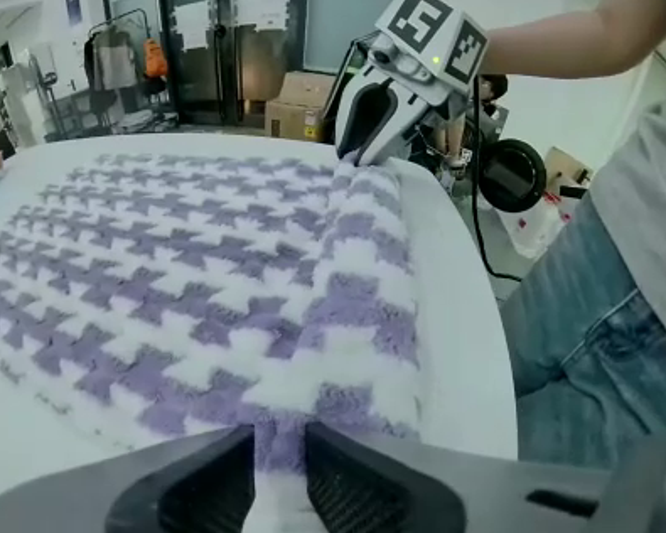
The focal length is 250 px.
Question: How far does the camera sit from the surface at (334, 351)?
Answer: Relative to the camera, the surface at (334, 351) sits at a depth of 12.5 cm.

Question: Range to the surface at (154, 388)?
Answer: The scene depth at the surface at (154, 388) is 10.4 cm.

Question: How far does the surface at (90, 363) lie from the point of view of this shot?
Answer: The surface at (90, 363) is at a depth of 10.1 cm.

